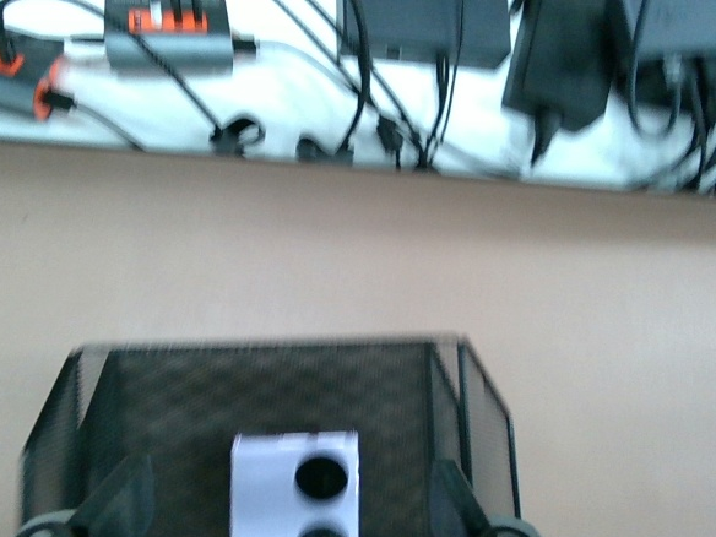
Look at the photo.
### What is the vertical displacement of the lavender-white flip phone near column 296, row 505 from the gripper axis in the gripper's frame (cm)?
7.3 cm down.

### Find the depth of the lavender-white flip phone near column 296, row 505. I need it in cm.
It's about 27.2 cm away.

